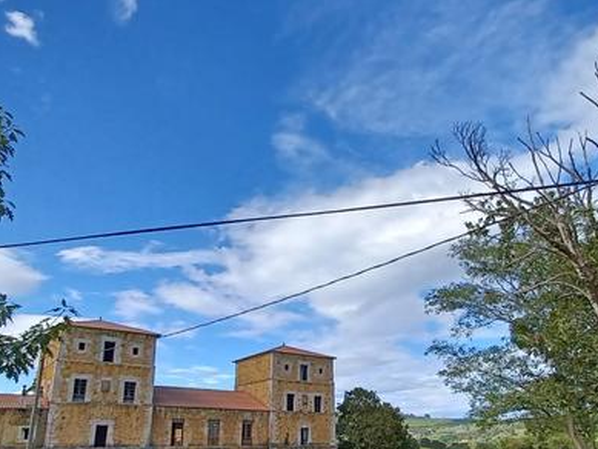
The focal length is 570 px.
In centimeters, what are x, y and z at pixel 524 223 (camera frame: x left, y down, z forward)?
(-534, 4, 1335)

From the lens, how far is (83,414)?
109 feet

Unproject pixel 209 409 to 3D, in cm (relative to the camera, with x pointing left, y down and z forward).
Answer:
(585, 1240, 3726)

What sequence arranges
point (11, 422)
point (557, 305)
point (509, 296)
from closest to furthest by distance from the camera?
point (557, 305)
point (509, 296)
point (11, 422)

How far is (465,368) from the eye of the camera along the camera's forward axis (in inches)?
851

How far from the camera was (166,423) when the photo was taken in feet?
117

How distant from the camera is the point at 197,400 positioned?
38675 millimetres

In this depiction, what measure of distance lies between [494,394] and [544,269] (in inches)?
210

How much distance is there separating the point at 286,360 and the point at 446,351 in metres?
21.4

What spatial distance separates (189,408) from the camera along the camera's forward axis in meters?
36.7

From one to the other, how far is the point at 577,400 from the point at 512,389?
5095 millimetres

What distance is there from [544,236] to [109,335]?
1159 inches

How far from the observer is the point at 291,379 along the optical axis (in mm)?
41558

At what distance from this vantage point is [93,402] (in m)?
33.9

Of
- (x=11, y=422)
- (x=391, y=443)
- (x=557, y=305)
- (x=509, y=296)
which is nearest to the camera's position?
(x=557, y=305)

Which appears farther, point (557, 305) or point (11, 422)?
point (11, 422)

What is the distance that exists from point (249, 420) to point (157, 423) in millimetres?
6507

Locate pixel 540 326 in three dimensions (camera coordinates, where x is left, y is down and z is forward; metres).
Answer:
(-8.26, 3.56, 19.01)

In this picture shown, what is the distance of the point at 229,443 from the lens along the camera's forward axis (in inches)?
1471

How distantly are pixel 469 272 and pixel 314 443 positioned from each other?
24.2 meters

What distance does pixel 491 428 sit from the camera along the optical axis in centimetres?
1938

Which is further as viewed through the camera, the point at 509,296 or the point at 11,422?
the point at 11,422

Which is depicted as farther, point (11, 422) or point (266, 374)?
point (266, 374)
